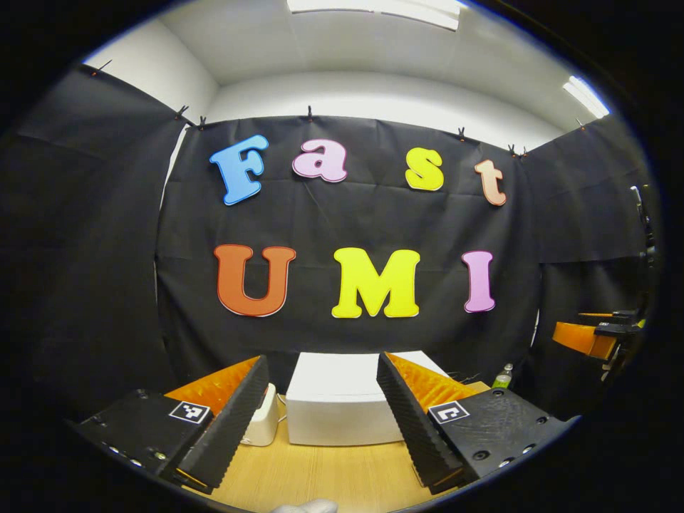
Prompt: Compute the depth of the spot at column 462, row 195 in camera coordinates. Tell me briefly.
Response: Depth: 87.0 centimeters.

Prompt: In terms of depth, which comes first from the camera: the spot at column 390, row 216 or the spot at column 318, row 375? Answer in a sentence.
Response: The nearer one is the spot at column 318, row 375.

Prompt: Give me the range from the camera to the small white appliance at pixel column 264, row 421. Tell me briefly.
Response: Estimated at 37.3 centimeters.

